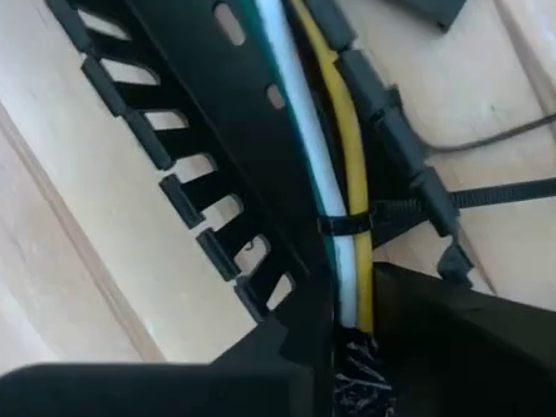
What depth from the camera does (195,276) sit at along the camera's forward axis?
0.473 ft

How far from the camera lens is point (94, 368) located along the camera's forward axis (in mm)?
37

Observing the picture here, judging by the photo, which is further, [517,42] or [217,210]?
[217,210]

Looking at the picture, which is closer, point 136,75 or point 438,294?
point 438,294

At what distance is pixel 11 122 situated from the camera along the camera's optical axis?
147mm

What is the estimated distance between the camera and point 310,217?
128 millimetres

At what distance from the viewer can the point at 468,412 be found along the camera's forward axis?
5.1 centimetres

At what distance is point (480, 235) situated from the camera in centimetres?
11.8

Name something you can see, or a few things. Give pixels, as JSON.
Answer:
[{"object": "yellow cable", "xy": [353, 143]}]

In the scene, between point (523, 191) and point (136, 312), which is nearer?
point (523, 191)

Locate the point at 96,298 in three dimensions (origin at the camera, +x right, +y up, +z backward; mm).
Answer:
(-67, -33, -156)

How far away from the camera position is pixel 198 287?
0.475 feet

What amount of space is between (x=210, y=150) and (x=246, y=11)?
0.041 meters

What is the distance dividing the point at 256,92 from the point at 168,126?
29mm

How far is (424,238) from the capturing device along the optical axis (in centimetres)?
12.2

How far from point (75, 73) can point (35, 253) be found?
0.069 metres

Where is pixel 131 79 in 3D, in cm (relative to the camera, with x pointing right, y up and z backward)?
(-4.4, 3.9, -12.6)

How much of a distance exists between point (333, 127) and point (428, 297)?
0.130ft
